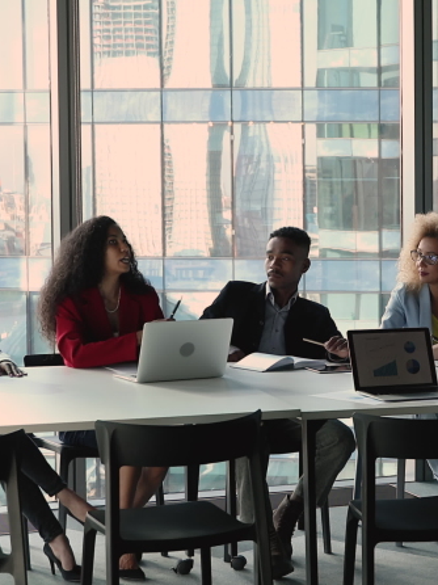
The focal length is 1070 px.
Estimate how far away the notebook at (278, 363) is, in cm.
384.8
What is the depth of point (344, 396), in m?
3.230
